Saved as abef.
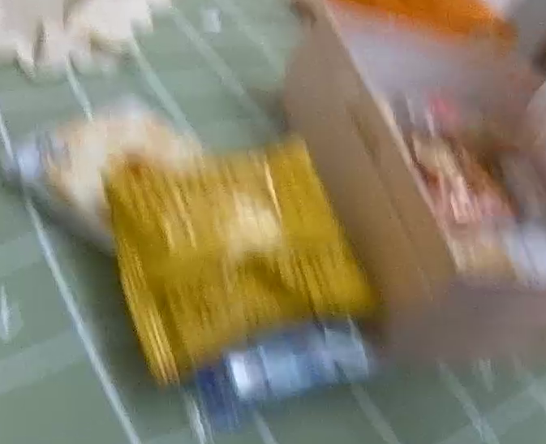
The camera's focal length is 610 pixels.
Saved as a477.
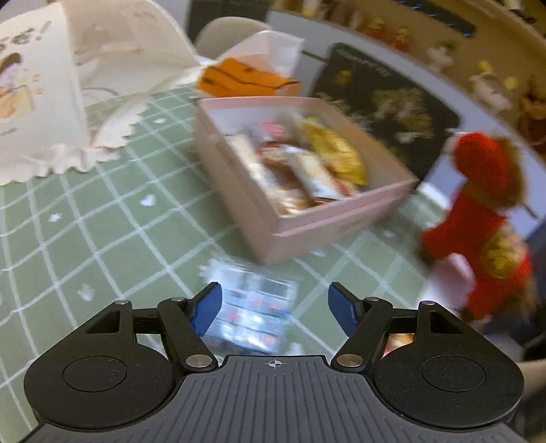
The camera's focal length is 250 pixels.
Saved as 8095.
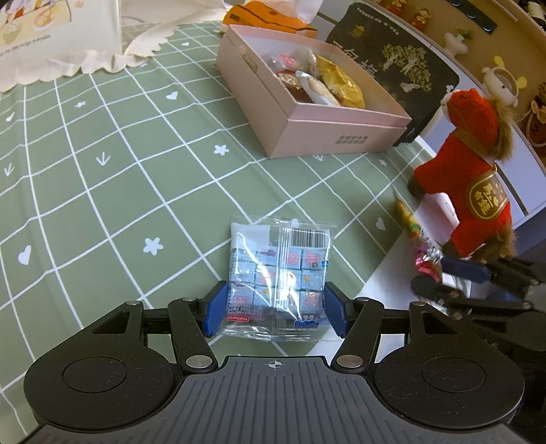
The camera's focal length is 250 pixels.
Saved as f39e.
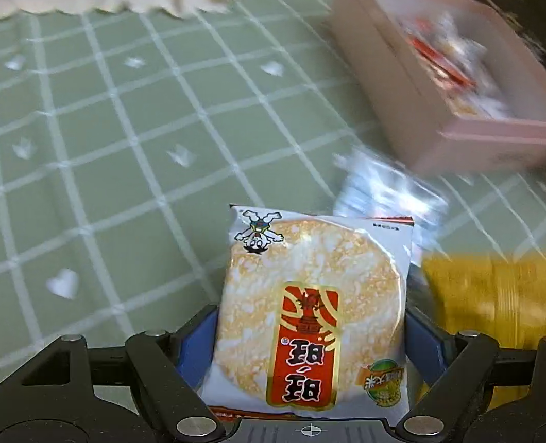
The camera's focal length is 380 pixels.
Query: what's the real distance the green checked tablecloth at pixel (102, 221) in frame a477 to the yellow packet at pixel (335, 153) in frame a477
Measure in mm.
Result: Somewhere around 261 millimeters.
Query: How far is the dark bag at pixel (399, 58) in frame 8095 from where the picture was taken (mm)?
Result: 292 millimeters or so.
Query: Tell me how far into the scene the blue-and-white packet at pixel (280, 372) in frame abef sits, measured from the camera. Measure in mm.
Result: Close to 218 millimeters.
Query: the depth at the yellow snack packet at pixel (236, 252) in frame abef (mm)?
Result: About 217 millimeters.
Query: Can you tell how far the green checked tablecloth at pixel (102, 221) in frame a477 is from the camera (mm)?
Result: Maybe 205 millimeters.
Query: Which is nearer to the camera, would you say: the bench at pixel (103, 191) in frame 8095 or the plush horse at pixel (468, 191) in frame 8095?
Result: The bench, by the look of it.
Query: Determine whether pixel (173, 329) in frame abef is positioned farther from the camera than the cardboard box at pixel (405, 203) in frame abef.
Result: Nope.
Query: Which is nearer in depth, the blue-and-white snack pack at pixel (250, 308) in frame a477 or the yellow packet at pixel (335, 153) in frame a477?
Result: I'd say the blue-and-white snack pack.
